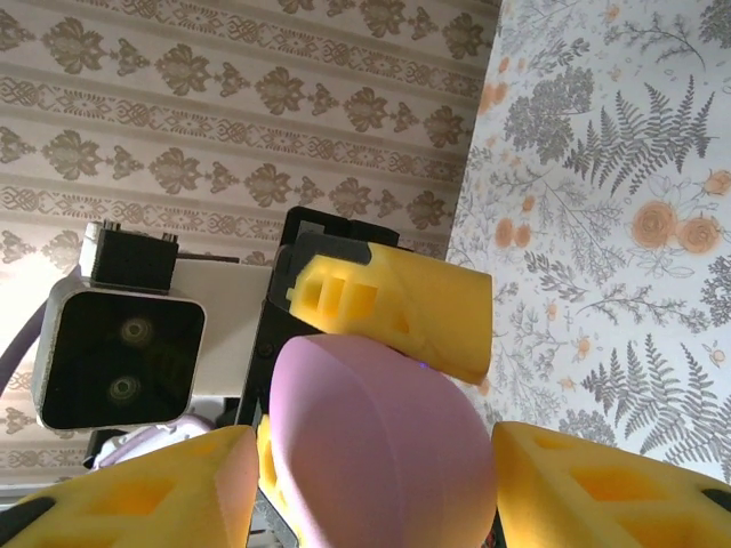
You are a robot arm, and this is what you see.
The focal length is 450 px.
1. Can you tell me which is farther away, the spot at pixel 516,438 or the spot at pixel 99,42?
spot at pixel 99,42
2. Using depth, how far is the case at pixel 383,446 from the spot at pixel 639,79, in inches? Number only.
18
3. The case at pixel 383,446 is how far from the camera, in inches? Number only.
3
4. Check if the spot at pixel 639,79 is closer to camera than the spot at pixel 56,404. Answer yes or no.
no
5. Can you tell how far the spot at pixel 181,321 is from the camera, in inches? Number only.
6
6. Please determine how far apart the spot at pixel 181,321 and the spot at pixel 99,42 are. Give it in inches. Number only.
25
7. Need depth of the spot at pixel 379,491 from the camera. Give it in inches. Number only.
3
